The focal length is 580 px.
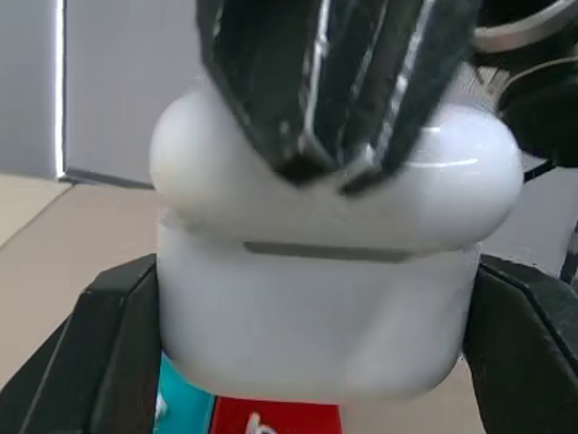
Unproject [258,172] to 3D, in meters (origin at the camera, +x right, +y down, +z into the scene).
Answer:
(-0.004, -0.005, 0.071)

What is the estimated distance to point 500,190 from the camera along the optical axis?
7.3cm

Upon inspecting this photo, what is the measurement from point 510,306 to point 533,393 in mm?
13

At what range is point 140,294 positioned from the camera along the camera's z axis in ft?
0.27

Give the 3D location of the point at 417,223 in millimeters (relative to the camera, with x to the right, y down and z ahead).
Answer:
(16, 1, 74)

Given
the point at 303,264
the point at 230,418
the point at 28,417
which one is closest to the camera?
the point at 28,417

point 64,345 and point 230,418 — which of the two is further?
point 230,418

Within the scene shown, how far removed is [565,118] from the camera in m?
0.26

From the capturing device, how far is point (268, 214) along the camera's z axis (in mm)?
74

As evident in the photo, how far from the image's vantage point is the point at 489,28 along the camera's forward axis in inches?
9.64

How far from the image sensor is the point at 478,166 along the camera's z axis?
72 mm

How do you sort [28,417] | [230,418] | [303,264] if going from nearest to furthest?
[28,417]
[303,264]
[230,418]

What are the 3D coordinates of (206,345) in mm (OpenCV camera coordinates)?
(-13, 20, 87)

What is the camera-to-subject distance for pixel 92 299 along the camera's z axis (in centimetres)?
7.7

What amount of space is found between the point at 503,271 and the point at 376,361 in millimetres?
23

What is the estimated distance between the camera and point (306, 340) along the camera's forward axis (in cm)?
8.7

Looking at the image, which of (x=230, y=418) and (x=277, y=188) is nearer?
(x=277, y=188)

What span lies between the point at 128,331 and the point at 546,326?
5.3 cm

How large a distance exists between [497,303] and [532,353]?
0.01 meters

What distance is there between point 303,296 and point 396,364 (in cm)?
1.9

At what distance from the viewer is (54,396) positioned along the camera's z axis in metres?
0.06

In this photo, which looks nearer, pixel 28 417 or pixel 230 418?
pixel 28 417
